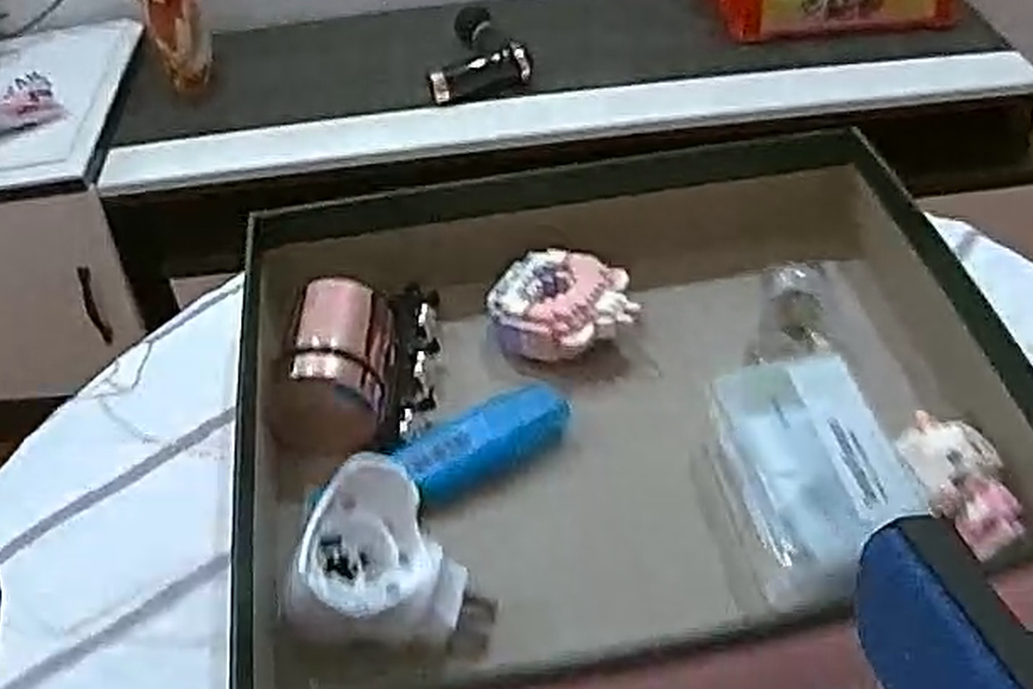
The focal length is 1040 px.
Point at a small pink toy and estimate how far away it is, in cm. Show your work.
Location: (559, 306)
Endpoints: (495, 328), (627, 277)
Apparent size = √((627 − 495)² + (328 − 277)²) = 142 px
Real size ≈ 6.1 cm
Depth = focal length × real size ÷ apparent size = 1040 × 6.1 ÷ 142 = 44.7 cm
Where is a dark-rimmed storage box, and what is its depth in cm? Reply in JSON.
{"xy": [606, 664], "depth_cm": 26.6}
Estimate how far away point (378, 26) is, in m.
1.411
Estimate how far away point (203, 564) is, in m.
0.371
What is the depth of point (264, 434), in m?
0.387
